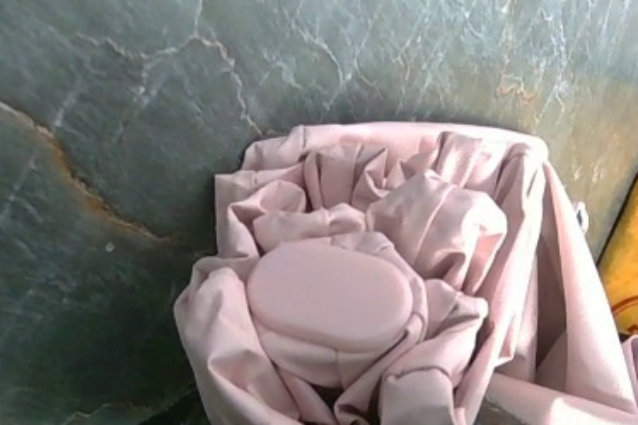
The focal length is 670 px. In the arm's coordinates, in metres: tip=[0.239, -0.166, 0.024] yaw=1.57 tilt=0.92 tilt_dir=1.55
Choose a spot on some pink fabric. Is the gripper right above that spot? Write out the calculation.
Pink fabric: pixel (342, 413)
Where the gripper would land: (265, 330)
Error right in the image ≈ -0.023 m (as if seen from straight overhead; perspective puts the point's pixel right of the landing spot)
Error up in the image ≈ 0.037 m (as if seen from straight overhead; perspective puts the point's pixel below the landing spot)
Image right, in the arm's axes = (cos(yaw), sin(yaw)) = (cos(1.57), sin(1.57)) = (0.001, 1.000)
Image up, in the arm's axes = (-sin(yaw), cos(yaw)) = (-1.000, 0.001)
Move = error right · image right + error up · image up = -0.023 · (0.001, 1.000) + 0.037 · (-1.000, 0.001) = (-0.037, -0.023) m
New position = tip + move = (0.239, -0.166) + (-0.037, -0.023) = (0.202, -0.189) m
Distance to move = √((-0.037)² + (-0.023)²) = 0.044 m
Lined up (within 0.02 m)? 0.044 ≥ 0.02, so no
